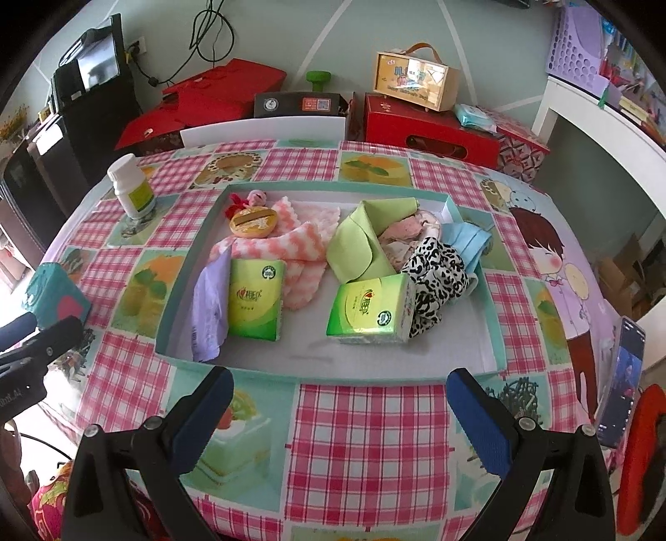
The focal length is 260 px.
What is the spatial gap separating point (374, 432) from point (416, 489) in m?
0.06

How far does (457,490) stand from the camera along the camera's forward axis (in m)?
0.14

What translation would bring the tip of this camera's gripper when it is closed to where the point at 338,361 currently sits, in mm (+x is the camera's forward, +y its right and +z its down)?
(73, -1, 18)

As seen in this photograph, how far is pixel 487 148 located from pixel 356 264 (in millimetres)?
522

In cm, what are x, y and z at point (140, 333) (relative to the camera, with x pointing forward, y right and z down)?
(20.9, -20.8, 4.2)

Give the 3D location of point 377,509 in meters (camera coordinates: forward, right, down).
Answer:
(0.136, 0.029, 0.157)

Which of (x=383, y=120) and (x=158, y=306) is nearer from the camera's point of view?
(x=158, y=306)

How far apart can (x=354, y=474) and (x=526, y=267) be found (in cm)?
31.3

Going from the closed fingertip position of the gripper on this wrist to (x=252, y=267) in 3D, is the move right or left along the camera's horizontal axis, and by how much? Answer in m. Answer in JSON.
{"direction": "left", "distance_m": 0.068}

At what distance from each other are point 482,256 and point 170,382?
1.194 feet

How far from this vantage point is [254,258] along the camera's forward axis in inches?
8.41

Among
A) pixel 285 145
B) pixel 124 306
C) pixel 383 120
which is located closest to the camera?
pixel 124 306

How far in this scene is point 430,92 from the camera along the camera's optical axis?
1.460 ft

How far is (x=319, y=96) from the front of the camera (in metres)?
0.41

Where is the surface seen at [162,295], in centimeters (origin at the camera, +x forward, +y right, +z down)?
(23.4, -19.2, 0.2)

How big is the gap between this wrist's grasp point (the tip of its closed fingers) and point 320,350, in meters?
0.08

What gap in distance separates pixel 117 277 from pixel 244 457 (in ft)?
0.92

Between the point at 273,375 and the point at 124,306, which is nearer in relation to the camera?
the point at 273,375

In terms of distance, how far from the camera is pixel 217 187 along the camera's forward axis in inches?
13.41

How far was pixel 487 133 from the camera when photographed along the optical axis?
464 millimetres

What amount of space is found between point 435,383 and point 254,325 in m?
0.15

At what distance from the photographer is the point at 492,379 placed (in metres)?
0.19

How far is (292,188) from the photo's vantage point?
298mm

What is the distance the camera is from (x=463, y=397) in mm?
85

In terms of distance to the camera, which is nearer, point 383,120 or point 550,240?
point 550,240

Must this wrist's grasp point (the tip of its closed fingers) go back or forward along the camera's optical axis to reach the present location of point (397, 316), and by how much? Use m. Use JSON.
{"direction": "forward", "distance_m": 0.032}

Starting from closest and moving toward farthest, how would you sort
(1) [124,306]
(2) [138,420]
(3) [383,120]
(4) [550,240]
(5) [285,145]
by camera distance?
1. (2) [138,420]
2. (1) [124,306]
3. (4) [550,240]
4. (5) [285,145]
5. (3) [383,120]
